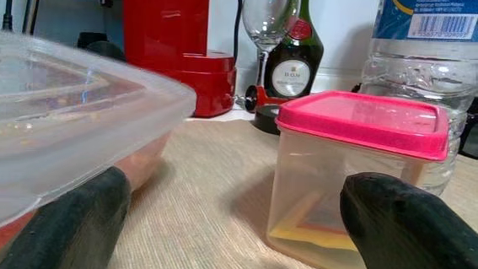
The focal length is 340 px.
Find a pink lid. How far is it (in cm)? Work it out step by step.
Pixel: (416, 121)
Endpoints: (288, 102), (447, 136)
Size in pixels = √((447 - 288)² + (136 - 102)²) = 163 px
Actual size ≈ 6.2 cm
Depth = focal length × actual size / size in pixels = 340 × 6.2 / 163 = 12.9 cm
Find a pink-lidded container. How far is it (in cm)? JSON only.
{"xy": [338, 134], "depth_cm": 13.3}
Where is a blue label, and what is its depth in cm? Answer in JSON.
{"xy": [430, 2], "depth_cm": 18.0}
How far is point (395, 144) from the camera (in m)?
0.122
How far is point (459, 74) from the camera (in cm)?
18.6
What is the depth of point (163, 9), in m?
0.377
